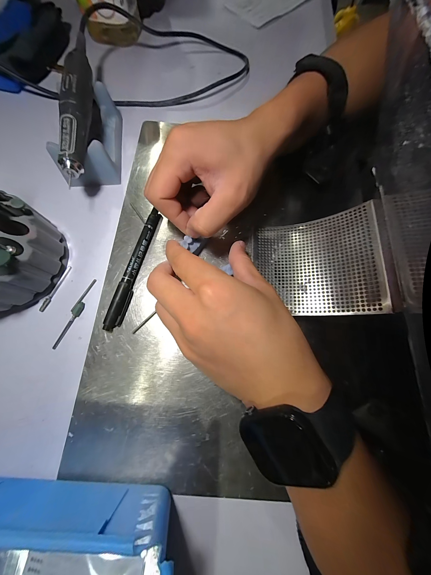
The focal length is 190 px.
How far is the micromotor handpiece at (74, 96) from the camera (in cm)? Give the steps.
Edge pixels: (78, 32), (75, 178)
Physical size across the line of sight: about 15.2 cm
Size in pixels = sqrt((78 - 75)^2 + (178 - 32)^2) = 146 px
Distance from the camera = focal length * physical size / size in pixels = 190 * 15.2 / 146 = 19.8 cm
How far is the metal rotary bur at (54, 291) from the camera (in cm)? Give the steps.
Edge pixels: (69, 265), (40, 312)
Physical size across the line of sight: about 5.5 cm
Size in pixels = sqrt((69 - 40)^2 + (312 - 265)^2) = 55 px
Distance from the camera = focal length * physical size / size in pixels = 190 * 5.5 / 55 = 19.0 cm
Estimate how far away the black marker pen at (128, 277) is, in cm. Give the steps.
Edge pixels: (156, 210), (108, 331)
Physical size across the line of sight: about 13.2 cm
Size in pixels = sqrt((156 - 108)^2 + (331 - 210)^2) = 130 px
Distance from the camera = focal length * physical size / size in pixels = 190 * 13.2 / 130 = 19.3 cm
